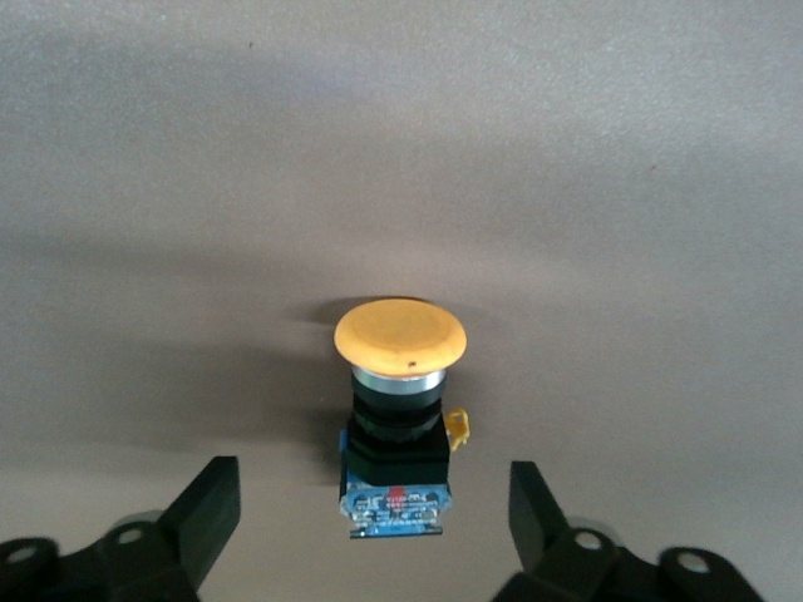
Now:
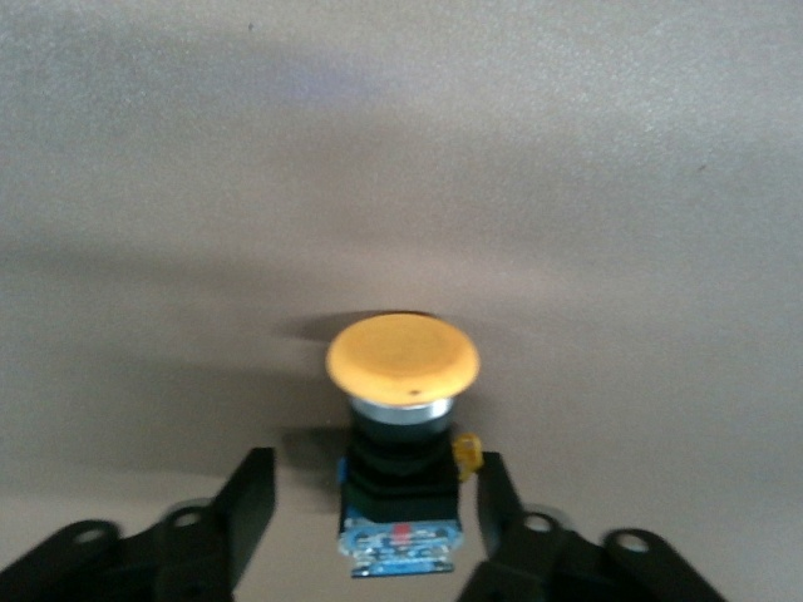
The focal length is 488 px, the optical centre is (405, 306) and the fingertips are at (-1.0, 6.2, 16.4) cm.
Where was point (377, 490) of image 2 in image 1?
[374, 456]
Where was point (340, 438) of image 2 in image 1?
[338, 415]
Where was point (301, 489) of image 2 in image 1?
[304, 462]
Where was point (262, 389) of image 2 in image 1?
[264, 369]
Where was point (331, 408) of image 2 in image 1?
[327, 388]
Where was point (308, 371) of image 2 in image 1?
[306, 353]
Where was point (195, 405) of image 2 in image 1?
[201, 385]
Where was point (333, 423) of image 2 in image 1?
[328, 403]
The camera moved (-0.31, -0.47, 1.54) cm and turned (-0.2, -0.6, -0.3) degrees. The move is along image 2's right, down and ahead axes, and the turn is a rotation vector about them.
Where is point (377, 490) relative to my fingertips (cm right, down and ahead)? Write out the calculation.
Same point in image 1: (374, 456)
Lens distortion: small
Corrected for the turn = (374, 456) rotated by (0.2, 0.6, 0.3) degrees = (378, 454)
Parallax in y = 454 - 490 = -36 px
Pixels from centre = 454 - 306 = 148 px
Depth = (focal length · move down - pixels from centre · move ahead) / parallax = (488 · (-0.47) - 148 · 1.54) / (-36) = (-229.36 - 227.92) / (-36) = -457.28 / (-36) = 12.7 cm
Right of the camera = (x - centre x) · depth / focal length = (377 - 405) · 12.7 / 488 = -0.7 cm
Down from the camera = (y - centre y) · depth / focal length = (490 - 306) · 12.7 / 488 = 4.8 cm
Offset = (right, down, depth) - fingertips = (-0.7, 4.8, 12.7) - (-1.0, 6.2, 16.4) = (0.3, -1.4, -3.7) cm
Is that point where the fingertips would close? maybe
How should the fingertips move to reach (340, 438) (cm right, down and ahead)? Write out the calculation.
Same point in image 1: (338, 415)
Lens distortion: small
Corrected for the turn = (338, 415) rotated by (0.2, 0.6, 0.3) degrees = (343, 413)
Parallax in y = 413 - 438 = -25 px
Pixels from centre = 413 - 306 = 107 px
Depth = (focal length · move down - pixels from centre · move ahead) / parallax = (488 · (-0.47) - 107 · 1.54) / (-25) = (-229.36 - 164.78) / (-25) = -394.14 / (-25) = 15.8 cm
Right of the camera = (x - centre x) · depth / focal length = (340 - 405) · 15.8 / 488 = -2.1 cm
Down from the camera = (y - centre y) · depth / focal length = (438 - 306) · 15.8 / 488 = 4.3 cm
Offset = (right, down, depth) - fingertips = (-2.1, 4.3, 15.8) - (-1.0, 6.2, 16.4) = (-1.1, -1.9, -0.6) cm
Is that point where the fingertips would close? no
